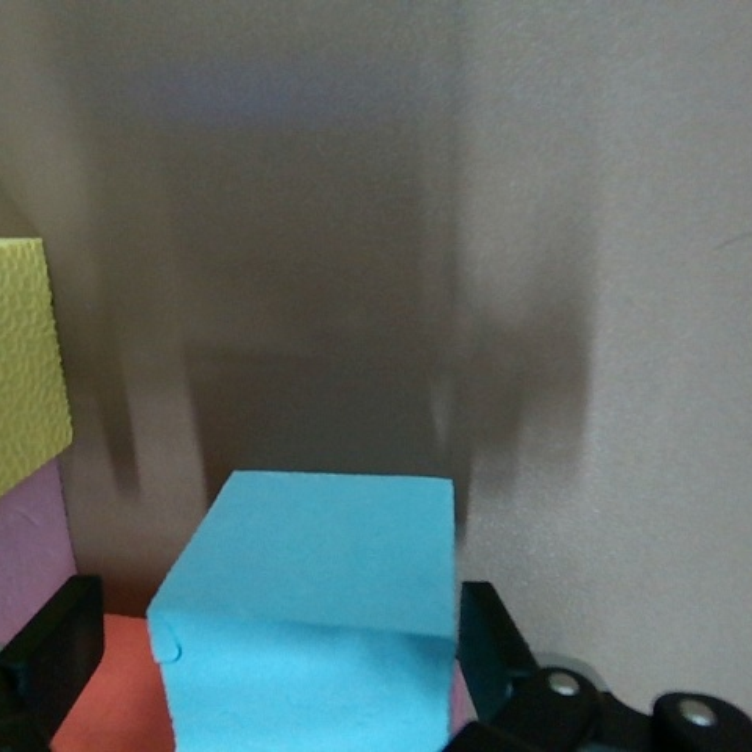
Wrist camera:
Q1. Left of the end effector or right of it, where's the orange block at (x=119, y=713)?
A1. left

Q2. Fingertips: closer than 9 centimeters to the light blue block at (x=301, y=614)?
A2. Yes

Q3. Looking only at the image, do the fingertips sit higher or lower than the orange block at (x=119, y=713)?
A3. Higher

